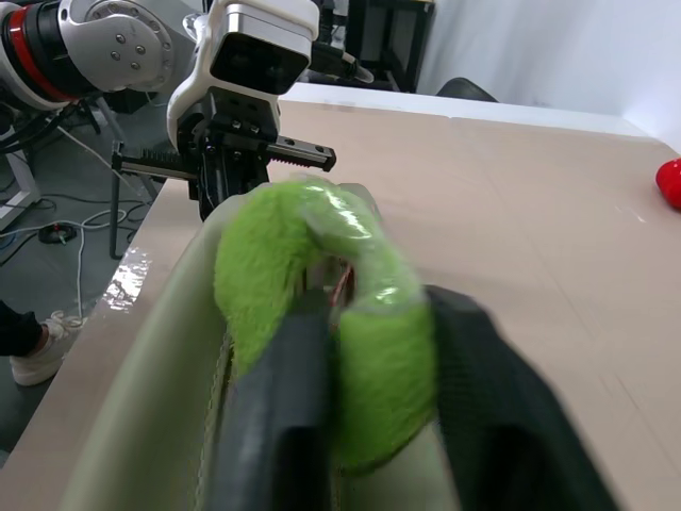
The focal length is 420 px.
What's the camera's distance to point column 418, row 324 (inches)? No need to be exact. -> 3 in
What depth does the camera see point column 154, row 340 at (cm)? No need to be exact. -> 10 cm
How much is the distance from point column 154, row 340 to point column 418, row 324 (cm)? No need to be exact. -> 6 cm
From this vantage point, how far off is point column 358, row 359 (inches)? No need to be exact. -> 3 in
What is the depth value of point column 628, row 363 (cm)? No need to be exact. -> 32 cm
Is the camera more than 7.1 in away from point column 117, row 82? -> yep
